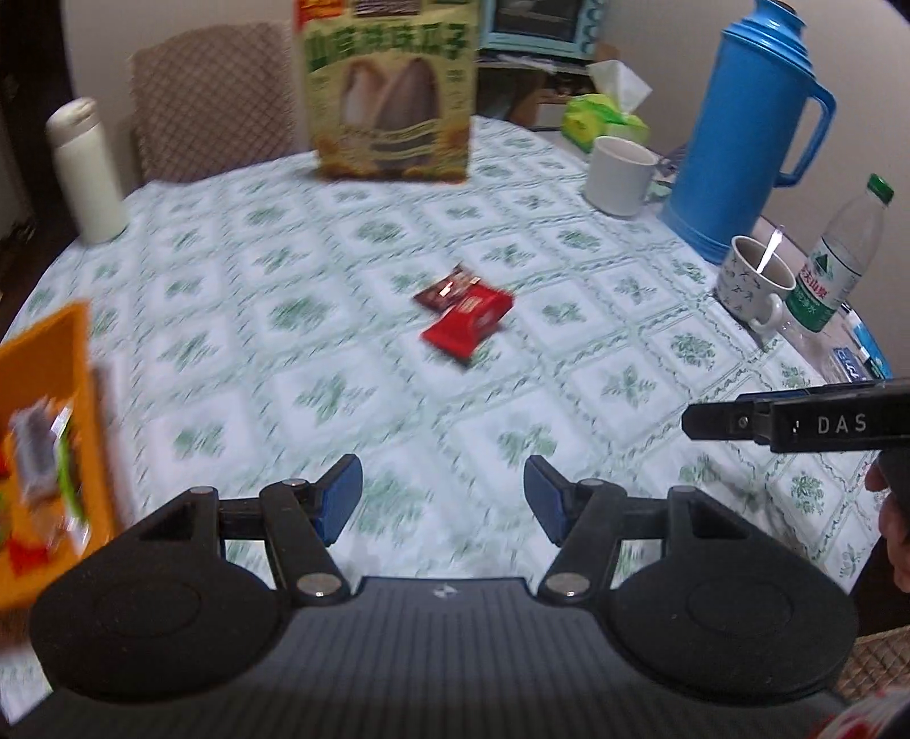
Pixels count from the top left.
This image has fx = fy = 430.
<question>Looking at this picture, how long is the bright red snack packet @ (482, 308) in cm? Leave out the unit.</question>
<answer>6.3</answer>
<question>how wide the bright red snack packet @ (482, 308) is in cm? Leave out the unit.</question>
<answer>3.4</answer>
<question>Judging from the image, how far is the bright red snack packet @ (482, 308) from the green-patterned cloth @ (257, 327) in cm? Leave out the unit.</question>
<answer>17.9</answer>
